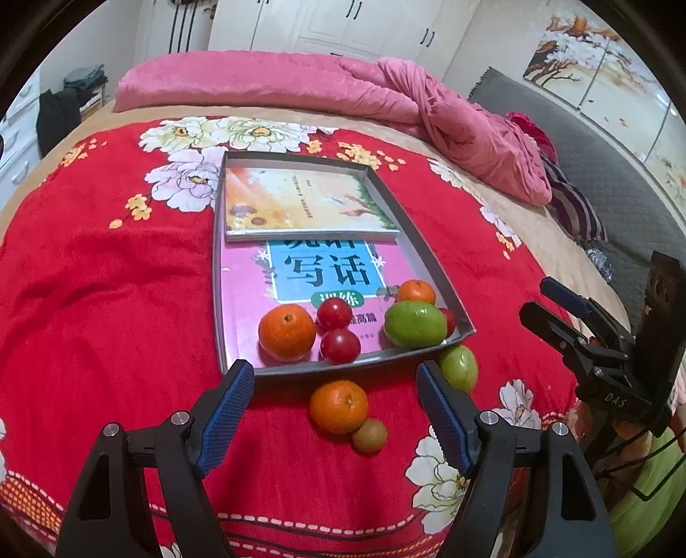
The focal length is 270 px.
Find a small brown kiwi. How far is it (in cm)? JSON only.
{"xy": [369, 435], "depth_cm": 16.9}
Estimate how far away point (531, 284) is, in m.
0.369
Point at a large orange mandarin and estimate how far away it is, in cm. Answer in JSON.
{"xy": [287, 332], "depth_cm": 16.7}
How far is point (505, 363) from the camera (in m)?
0.255
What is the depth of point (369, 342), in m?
0.224
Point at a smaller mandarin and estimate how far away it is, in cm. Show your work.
Pixel: (414, 292)
Edges: (397, 289), (435, 292)
Apparent size = √((435 - 397)² + (292 - 289)²) = 38 px
True size ≈ 3.6 cm
Depth = focal length × true size / apparent size = 270 × 3.6 / 38 = 25.6 cm
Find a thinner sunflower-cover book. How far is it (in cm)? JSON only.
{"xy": [299, 201], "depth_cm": 30.0}
